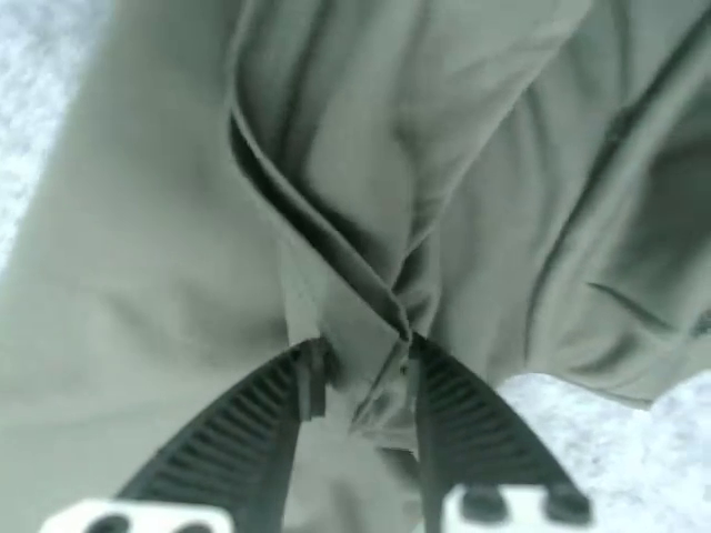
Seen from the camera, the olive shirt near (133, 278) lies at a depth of 15.0cm.
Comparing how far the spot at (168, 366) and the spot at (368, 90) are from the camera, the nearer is the spot at (368, 90).
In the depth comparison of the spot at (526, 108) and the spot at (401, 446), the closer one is the spot at (526, 108).
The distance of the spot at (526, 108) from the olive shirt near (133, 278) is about 12.2cm.
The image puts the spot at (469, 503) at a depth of 7.9cm.
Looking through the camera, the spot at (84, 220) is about 14.5cm away.
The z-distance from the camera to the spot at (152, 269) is 14.9cm.
